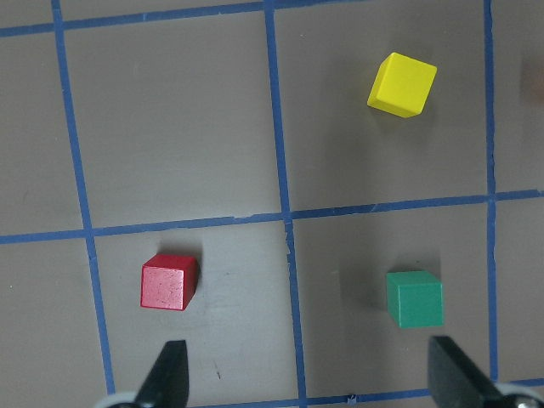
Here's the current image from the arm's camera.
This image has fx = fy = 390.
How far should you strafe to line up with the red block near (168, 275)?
left by 128 mm
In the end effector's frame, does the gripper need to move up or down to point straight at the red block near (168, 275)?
down
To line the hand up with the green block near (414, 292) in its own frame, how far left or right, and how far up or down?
right by 137 mm, then down by 67 mm
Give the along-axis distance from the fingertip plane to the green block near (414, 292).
262 mm
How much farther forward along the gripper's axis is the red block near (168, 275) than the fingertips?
260 mm
